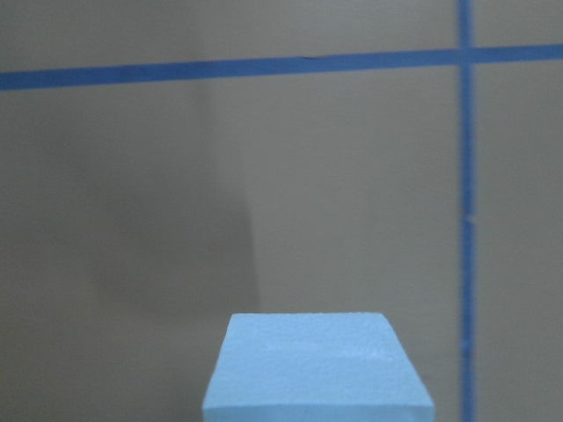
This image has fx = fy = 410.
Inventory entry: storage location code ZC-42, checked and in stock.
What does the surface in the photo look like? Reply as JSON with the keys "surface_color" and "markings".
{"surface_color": "grey", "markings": "blue lines"}
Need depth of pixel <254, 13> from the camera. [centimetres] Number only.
23.9
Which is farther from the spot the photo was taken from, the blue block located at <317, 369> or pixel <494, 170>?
pixel <494, 170>
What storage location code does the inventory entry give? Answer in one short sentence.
The storage location code is ZC-42.
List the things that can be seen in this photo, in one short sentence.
A light blue block and some blue lines on a grey surface are in view.
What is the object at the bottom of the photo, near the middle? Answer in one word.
Block
